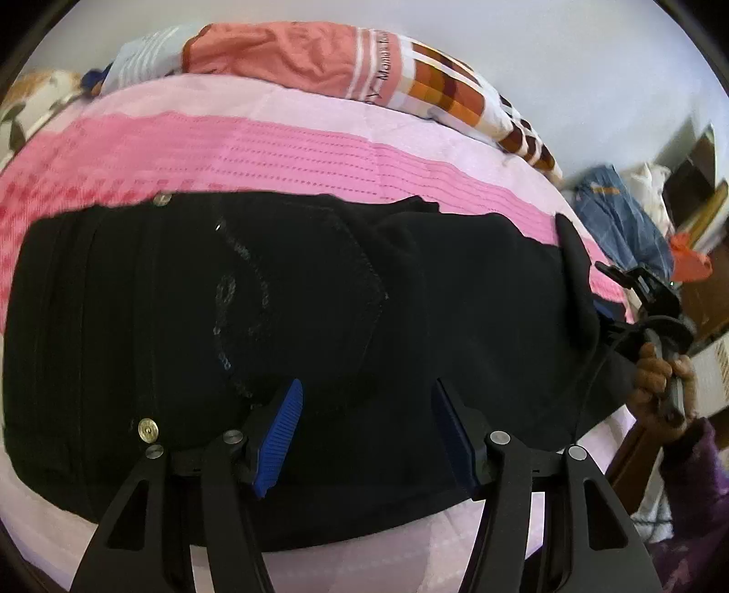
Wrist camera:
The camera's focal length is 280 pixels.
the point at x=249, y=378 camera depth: 0.120 m.
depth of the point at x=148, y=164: 0.170 m.
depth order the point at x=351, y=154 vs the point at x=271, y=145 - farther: The point at x=351, y=154.
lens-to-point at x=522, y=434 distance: 0.168 m.
